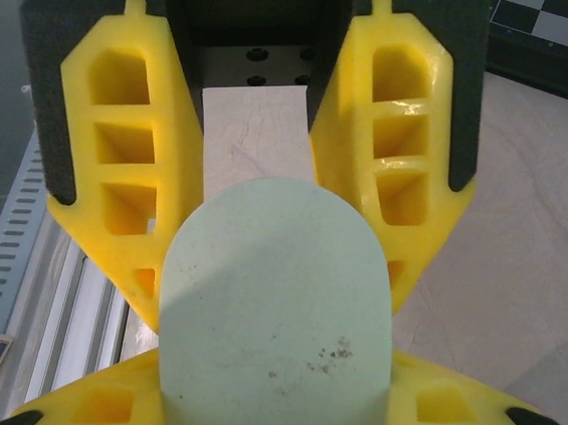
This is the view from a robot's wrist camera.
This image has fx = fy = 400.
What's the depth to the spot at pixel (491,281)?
about 32.7 centimetres
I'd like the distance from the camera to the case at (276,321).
about 6.4 centimetres
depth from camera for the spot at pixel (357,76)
about 7.3 centimetres
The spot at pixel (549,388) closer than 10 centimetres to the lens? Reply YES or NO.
NO
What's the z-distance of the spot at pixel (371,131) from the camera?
about 7.5 centimetres
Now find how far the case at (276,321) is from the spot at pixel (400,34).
about 5.5 centimetres
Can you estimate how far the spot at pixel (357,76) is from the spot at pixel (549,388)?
about 32.0 centimetres
